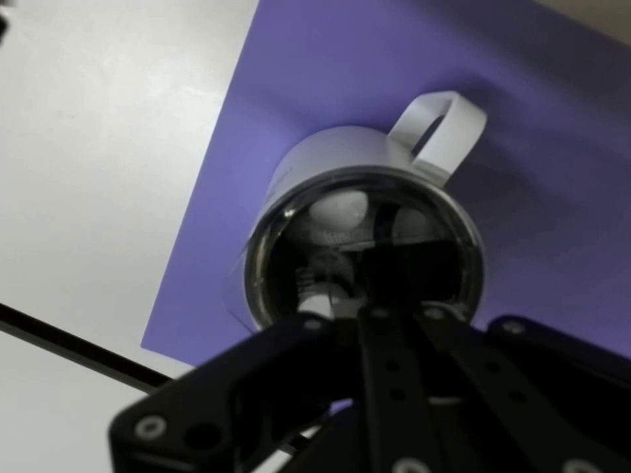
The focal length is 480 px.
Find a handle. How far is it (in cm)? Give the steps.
Position in the image: (450, 143)
Endpoints: (413, 162), (463, 97)
Size in pixels = √((463 - 413)² + (162 - 97)²) = 82 px
Actual size ≈ 2.9 cm
Distance = focal length · actual size / size in pixels = 480 · 2.9 / 82 = 17.0 cm
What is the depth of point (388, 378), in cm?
9.3
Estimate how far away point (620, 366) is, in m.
0.105
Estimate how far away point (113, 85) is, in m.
0.246
